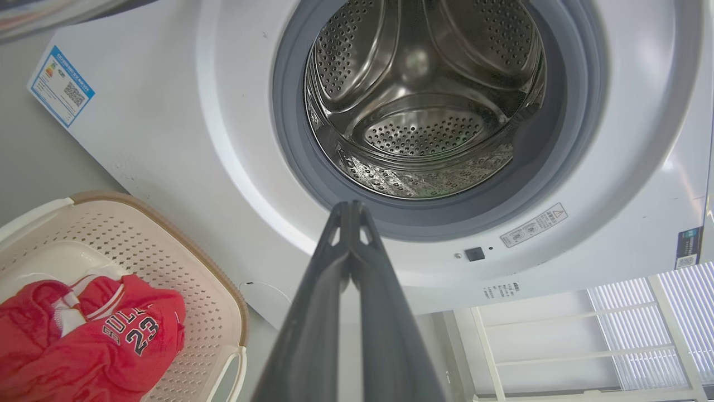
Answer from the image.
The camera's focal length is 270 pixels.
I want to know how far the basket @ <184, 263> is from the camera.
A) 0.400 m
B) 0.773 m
A)
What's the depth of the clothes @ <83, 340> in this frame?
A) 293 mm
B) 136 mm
A)
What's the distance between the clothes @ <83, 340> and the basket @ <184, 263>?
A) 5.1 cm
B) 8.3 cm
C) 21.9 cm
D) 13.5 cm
D)
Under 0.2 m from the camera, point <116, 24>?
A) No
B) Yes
A)
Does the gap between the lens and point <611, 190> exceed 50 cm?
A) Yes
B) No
B)
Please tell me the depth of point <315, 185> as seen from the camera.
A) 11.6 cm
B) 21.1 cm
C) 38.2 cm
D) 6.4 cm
C)
